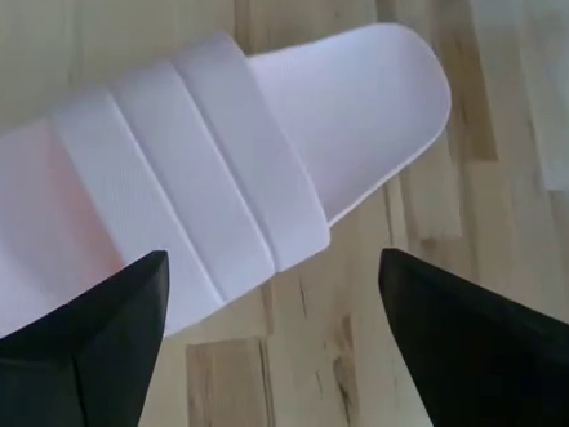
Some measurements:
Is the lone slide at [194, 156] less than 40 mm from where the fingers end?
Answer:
no
